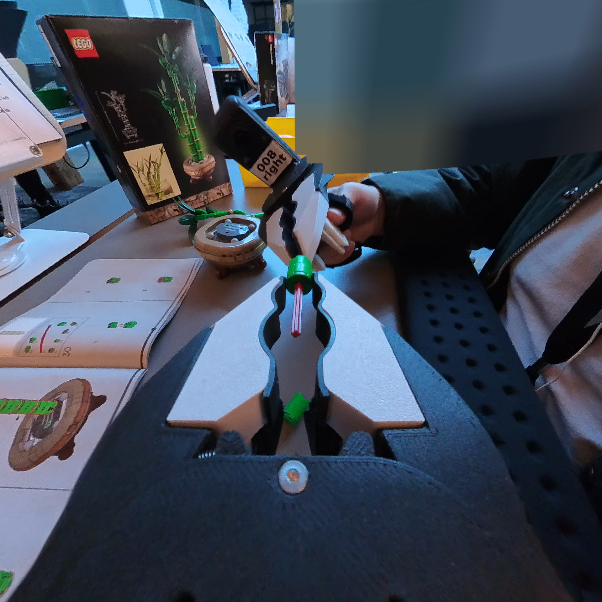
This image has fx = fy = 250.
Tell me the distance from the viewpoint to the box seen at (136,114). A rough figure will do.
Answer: 0.39m
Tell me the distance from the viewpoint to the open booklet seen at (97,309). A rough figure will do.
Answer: 0.31m
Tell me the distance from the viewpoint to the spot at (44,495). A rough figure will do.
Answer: 0.18m
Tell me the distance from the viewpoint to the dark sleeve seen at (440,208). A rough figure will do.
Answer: 0.31m
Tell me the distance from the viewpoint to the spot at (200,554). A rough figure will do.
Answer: 0.04m
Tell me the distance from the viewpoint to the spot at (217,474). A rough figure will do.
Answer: 0.05m
